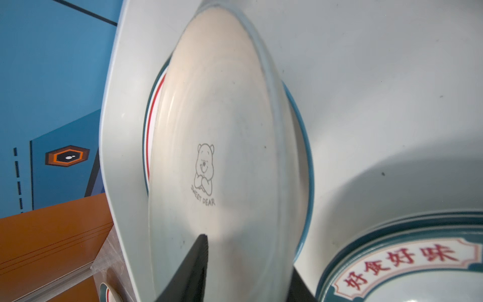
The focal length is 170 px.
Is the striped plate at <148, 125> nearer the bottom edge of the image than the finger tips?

No.

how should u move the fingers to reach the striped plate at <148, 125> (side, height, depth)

I'd say 4.1 inches left, 0.6 inches up and 5.2 inches forward.

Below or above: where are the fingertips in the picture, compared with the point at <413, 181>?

In the picture, the fingertips are below the point at <413, 181>.

